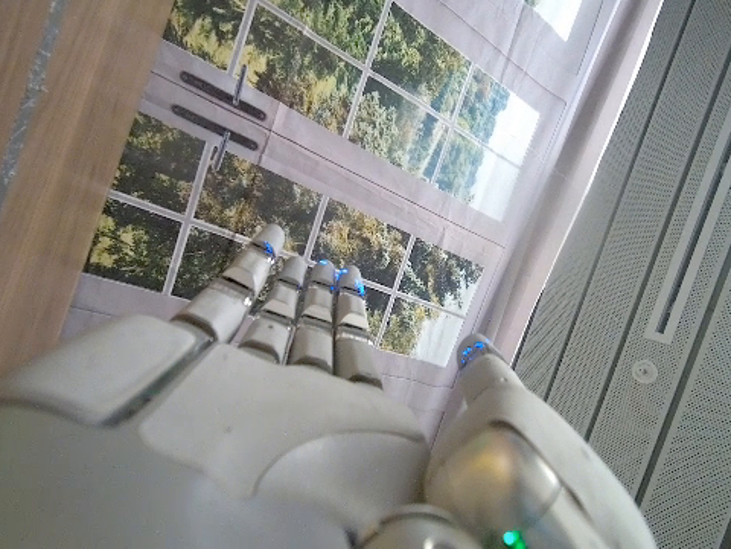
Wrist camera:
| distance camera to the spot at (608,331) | 49.8 inches |
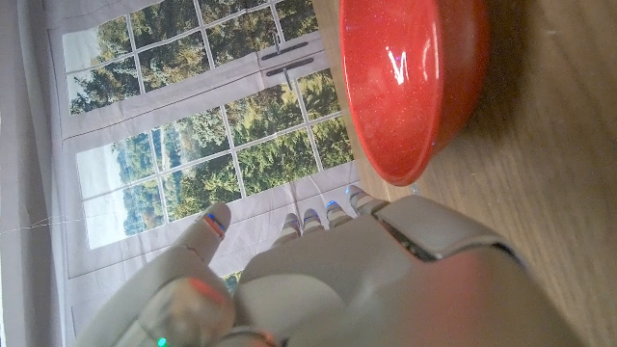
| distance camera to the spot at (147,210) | 20.9 inches |
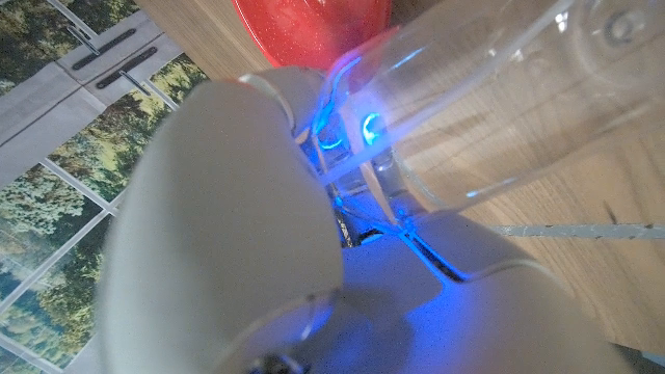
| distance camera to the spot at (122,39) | 17.3 inches |
